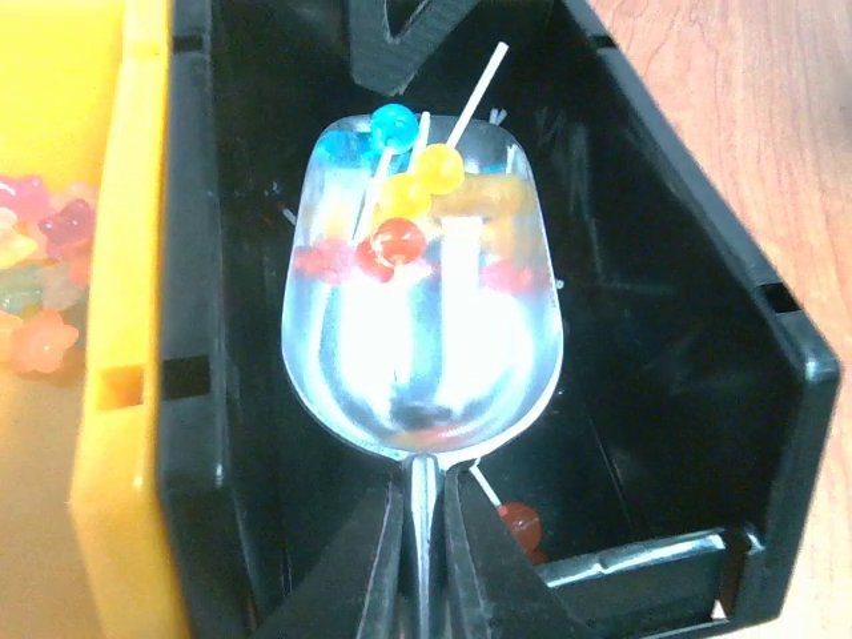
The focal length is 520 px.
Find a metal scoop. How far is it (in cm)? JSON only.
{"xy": [427, 366], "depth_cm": 11.0}
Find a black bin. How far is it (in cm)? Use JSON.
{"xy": [667, 466], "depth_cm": 13.8}
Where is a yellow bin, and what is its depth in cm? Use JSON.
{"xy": [84, 63], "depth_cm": 14.4}
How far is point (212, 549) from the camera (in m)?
0.08
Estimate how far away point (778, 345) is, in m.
0.10
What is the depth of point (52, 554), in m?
0.14
